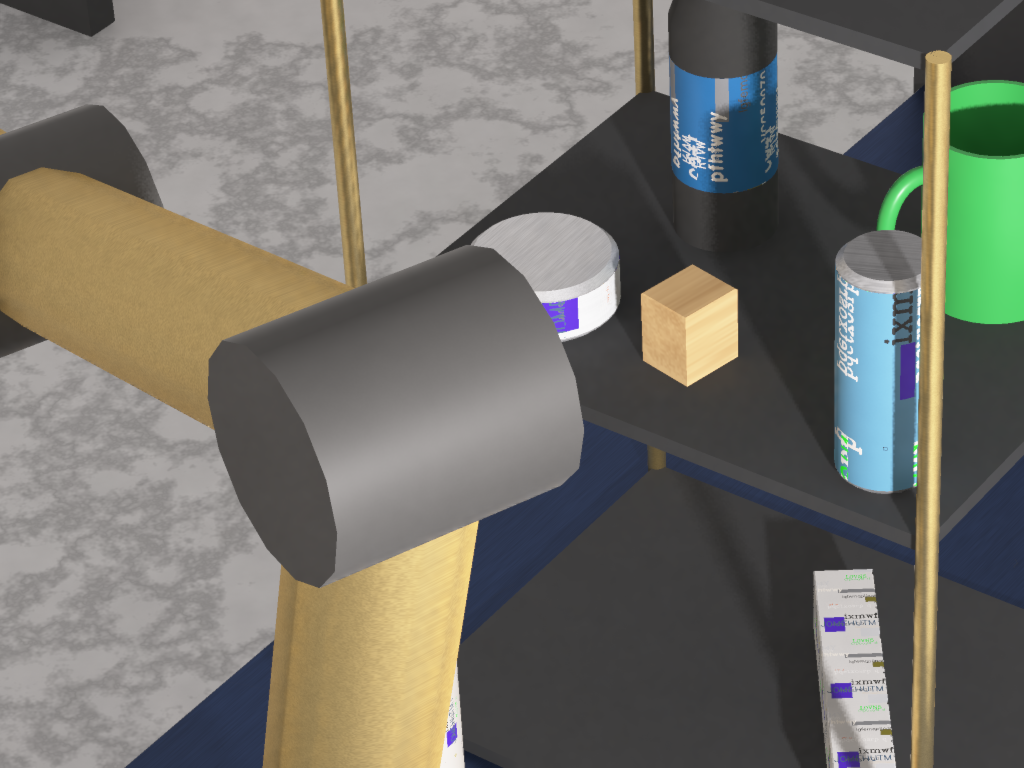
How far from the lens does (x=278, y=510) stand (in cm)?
156.2

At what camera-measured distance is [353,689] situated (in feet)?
5.435

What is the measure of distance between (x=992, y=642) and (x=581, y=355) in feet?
1.256

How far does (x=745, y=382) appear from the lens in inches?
79.57

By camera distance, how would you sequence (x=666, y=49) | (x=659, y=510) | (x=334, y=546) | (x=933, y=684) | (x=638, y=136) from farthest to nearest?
(x=666, y=49) → (x=659, y=510) → (x=638, y=136) → (x=933, y=684) → (x=334, y=546)

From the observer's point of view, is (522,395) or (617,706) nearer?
(522,395)

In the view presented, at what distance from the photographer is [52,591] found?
3588 mm

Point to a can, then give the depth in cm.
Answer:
[562, 266], 205.6 cm

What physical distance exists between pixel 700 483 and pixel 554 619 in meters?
0.161

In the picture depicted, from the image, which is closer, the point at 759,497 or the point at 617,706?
the point at 617,706

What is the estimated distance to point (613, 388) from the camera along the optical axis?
202.2 cm

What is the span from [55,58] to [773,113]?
7.875 ft

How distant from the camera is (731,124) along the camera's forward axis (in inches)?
81.50

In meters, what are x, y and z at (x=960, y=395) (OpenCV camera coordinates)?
(0.239, 0.006, 2.003)

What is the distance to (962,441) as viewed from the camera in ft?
6.464

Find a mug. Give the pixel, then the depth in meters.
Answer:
(979, 202), 2.008 meters

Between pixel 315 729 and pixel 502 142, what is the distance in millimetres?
2536

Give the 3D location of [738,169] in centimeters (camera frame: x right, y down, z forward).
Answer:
(12.6, -11.9, 208.8)

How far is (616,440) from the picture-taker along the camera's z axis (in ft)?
8.113
